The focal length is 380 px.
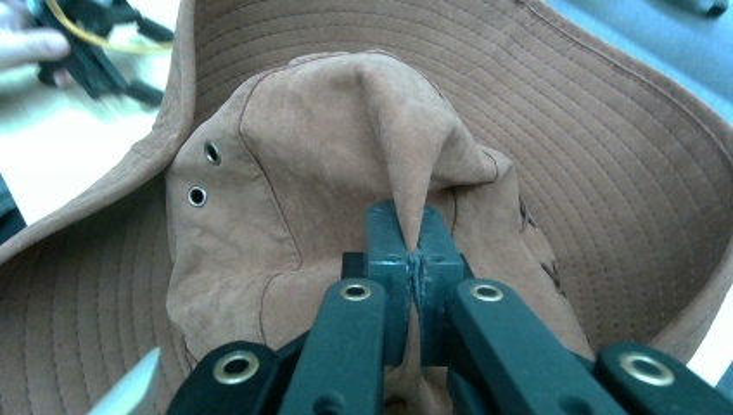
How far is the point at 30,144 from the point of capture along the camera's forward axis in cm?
40.7

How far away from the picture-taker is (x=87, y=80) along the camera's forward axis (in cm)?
38.0

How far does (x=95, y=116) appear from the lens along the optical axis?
43.0 cm

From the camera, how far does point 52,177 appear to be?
39.0 cm

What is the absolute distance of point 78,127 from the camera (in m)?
0.422

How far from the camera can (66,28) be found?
0.357 metres

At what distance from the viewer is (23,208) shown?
372 millimetres

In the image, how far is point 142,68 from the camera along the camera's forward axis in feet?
1.533

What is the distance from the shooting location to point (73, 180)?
391 millimetres
